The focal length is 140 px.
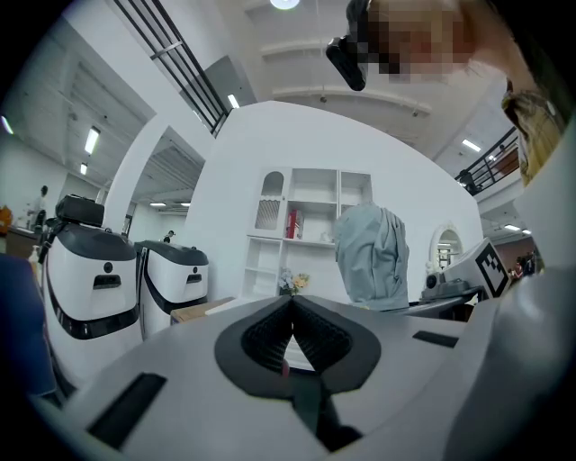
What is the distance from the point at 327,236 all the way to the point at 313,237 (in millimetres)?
213

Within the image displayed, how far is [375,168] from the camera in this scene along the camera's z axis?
4.169 feet

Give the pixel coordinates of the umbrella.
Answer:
(372, 257)

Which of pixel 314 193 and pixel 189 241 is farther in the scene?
pixel 189 241

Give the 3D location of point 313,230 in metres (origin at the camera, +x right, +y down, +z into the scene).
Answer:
(0.226, 0.015, 1.226)

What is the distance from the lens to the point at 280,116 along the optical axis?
1.725m

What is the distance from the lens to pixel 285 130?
161.5 cm

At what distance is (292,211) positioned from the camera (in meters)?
1.126

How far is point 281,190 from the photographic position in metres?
1.092

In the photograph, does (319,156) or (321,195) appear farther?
(319,156)

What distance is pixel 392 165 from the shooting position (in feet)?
4.098

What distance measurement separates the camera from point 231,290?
48.01 inches

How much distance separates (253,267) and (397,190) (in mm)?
1594

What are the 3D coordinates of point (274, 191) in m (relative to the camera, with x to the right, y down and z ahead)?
(-0.116, -0.316, 1.101)

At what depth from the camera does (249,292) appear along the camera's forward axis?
1.097 meters

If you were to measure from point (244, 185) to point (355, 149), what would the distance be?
1.374 meters

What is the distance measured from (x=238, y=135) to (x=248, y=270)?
1.970 metres

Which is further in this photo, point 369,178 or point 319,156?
point 319,156
